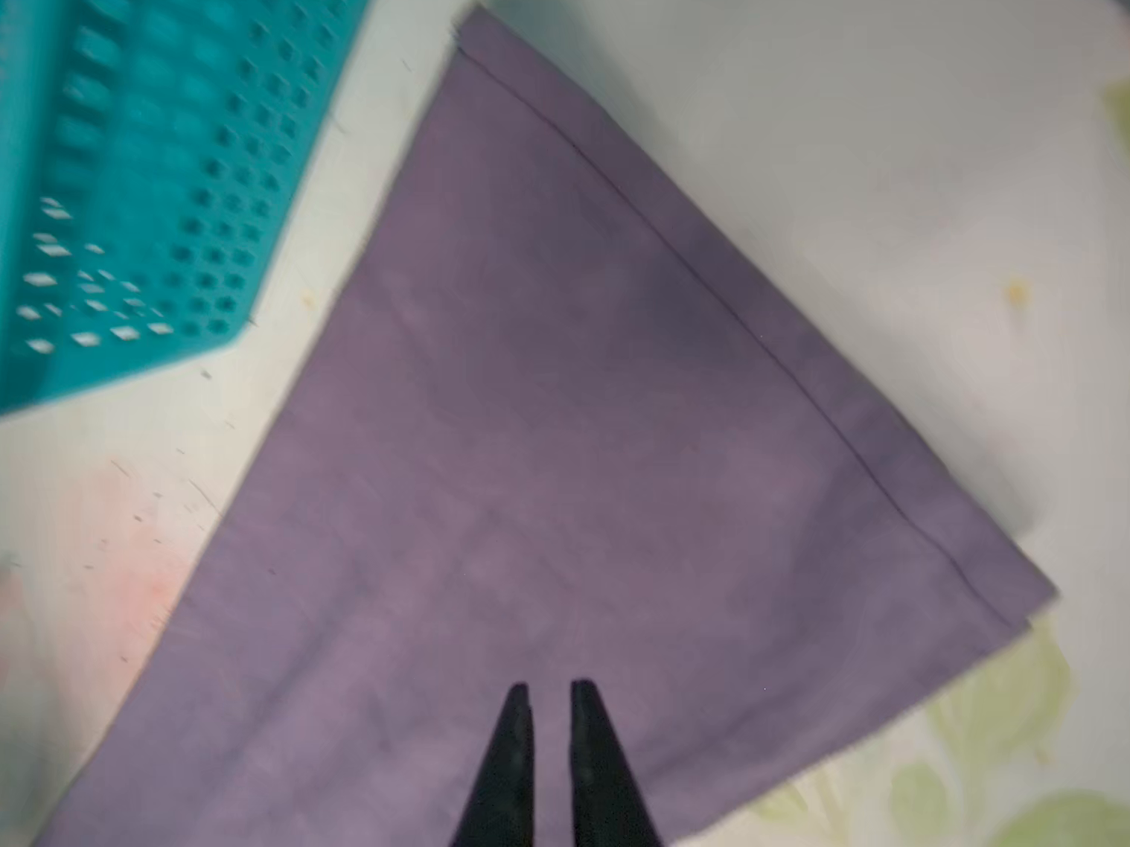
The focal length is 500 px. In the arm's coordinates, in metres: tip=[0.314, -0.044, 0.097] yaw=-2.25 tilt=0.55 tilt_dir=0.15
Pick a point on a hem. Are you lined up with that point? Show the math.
Hem: at (833, 411)
Going straight down, the gripper lands at: (645, 546)
Gap right in the image: about 0.054 m
Gap up in the image: about 0.046 m
Image right, in the arm's axes = (cos(yaw), sin(yaw)) = (cos(-2.25), sin(-2.25)) = (-0.628, -0.778)
Image up, in the arm's axes = (-sin(yaw), cos(yaw)) = (0.778, -0.628)
Move = gap right * image right + gap up * image up = 0.054 * (-0.628, -0.778) + 0.046 * (0.778, -0.628) = (0.002, -0.071) m
Goal = tip + move = (0.314, -0.044) + (0.002, -0.071) = (0.316, -0.115) m
Length of the move = sqrt(0.002^2 + (-0.071)^2) = 0.071 m
Lined up (within 0.02 m)? 0.071 >= 0.02, so no
